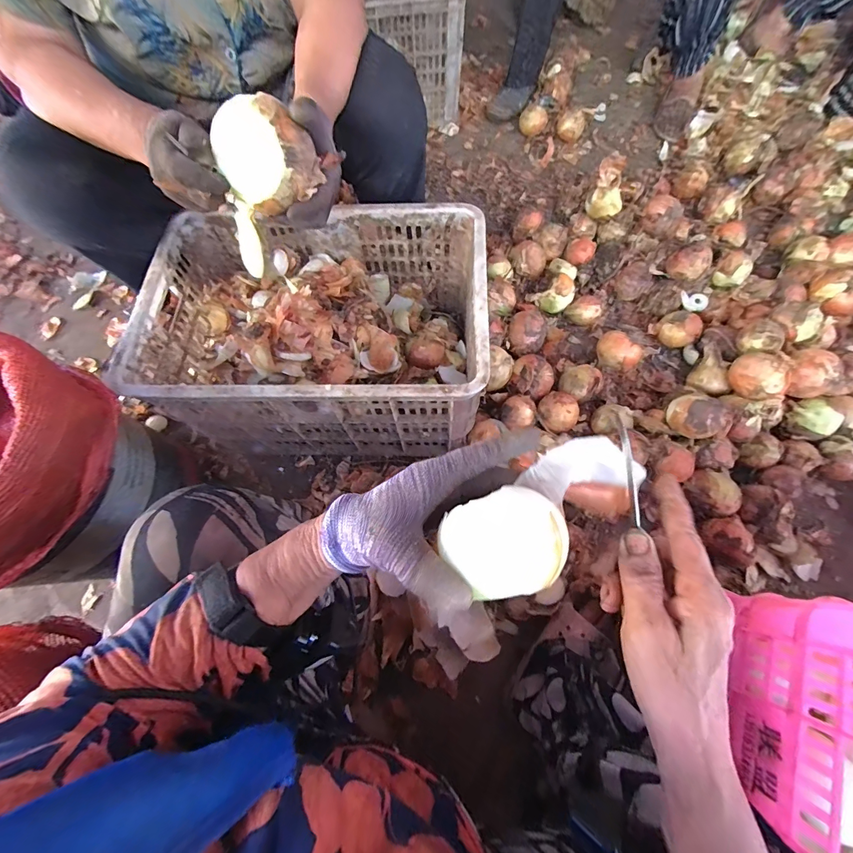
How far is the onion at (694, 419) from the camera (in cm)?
66.6
